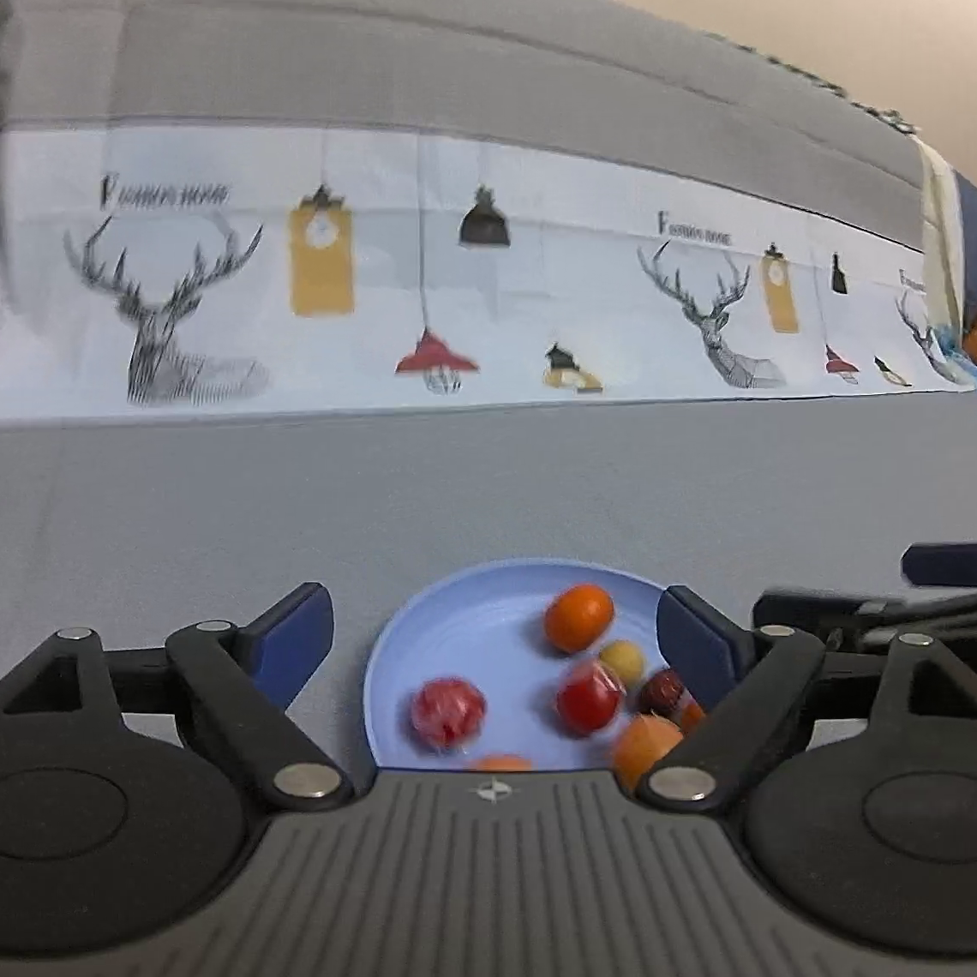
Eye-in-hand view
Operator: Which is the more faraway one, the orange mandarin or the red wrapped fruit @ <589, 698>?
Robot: Given the orange mandarin and the red wrapped fruit @ <589, 698>, the farther one from the lens is the orange mandarin.
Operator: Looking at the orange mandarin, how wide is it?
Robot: A gripper closing on the orange mandarin needs an opening of about 3.9 centimetres.
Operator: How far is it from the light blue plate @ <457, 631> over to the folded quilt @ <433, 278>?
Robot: Going straight from the light blue plate to the folded quilt covers 40.0 centimetres.
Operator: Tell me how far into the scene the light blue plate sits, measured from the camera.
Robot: In camera coordinates, the light blue plate has a depth of 31.4 centimetres.
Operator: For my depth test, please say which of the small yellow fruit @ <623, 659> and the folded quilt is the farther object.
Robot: Measured from the camera, the farther of the small yellow fruit @ <623, 659> and the folded quilt is the folded quilt.
